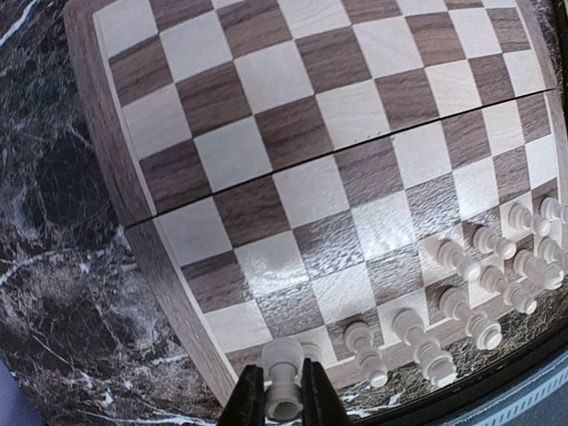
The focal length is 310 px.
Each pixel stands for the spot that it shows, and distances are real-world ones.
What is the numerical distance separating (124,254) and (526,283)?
27.6cm

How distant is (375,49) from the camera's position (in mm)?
130

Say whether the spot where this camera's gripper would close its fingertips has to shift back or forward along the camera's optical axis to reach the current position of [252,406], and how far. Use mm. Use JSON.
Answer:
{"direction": "back", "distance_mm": 27}

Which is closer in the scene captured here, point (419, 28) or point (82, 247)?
point (419, 28)

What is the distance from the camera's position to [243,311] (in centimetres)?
15.9

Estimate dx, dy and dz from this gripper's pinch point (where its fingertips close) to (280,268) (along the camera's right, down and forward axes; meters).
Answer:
(-0.001, -0.026, 0.061)

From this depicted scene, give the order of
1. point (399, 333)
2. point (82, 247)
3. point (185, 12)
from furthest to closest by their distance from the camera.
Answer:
1. point (82, 247)
2. point (399, 333)
3. point (185, 12)

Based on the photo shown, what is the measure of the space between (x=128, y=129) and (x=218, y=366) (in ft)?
0.472

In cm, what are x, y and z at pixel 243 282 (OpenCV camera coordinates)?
(-1.7, 3.6, 15.5)

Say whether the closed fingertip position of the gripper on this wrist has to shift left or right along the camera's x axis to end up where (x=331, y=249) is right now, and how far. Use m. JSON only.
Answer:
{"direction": "right", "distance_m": 0.025}

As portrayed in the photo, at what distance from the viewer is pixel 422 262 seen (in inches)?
6.09

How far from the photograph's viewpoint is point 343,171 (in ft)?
0.469

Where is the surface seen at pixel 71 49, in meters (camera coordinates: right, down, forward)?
(-0.115, -0.092, 0.126)

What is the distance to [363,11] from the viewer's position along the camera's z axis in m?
0.126

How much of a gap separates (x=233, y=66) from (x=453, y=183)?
128 mm

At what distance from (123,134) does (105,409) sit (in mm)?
246

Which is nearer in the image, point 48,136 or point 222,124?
point 222,124

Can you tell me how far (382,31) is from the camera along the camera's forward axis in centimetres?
12.8

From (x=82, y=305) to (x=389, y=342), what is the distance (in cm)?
21.3

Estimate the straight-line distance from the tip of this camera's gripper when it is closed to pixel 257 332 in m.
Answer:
0.072

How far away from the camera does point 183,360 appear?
19.5 centimetres

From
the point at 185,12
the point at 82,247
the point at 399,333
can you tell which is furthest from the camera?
the point at 82,247

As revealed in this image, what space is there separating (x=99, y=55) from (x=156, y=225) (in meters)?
0.098

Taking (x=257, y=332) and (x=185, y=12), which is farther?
(x=257, y=332)

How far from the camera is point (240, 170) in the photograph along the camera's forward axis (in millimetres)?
143

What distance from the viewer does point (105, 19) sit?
12.4cm

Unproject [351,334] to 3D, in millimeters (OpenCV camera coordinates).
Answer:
(42, 67, 157)
